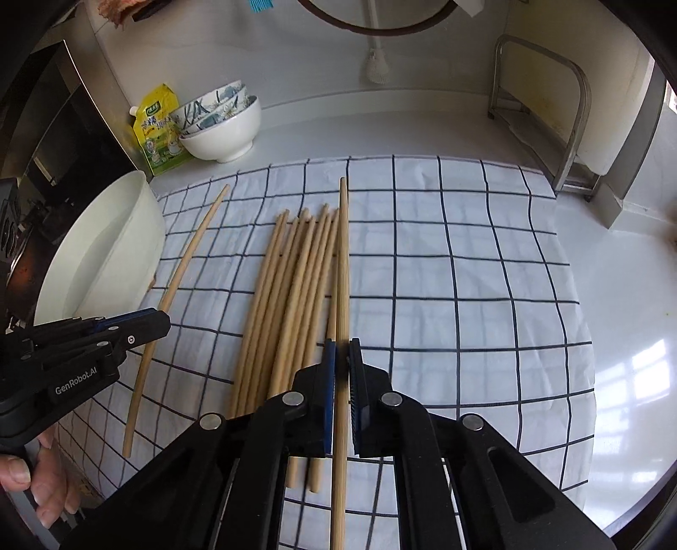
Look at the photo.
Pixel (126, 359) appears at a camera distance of 202 millimetres.
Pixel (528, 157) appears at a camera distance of 252 millimetres.
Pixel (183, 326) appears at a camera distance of 209 millimetres.
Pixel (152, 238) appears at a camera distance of 233 millimetres.
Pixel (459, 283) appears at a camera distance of 186 millimetres.
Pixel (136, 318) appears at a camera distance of 121 millimetres.
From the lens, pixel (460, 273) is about 190 millimetres away.
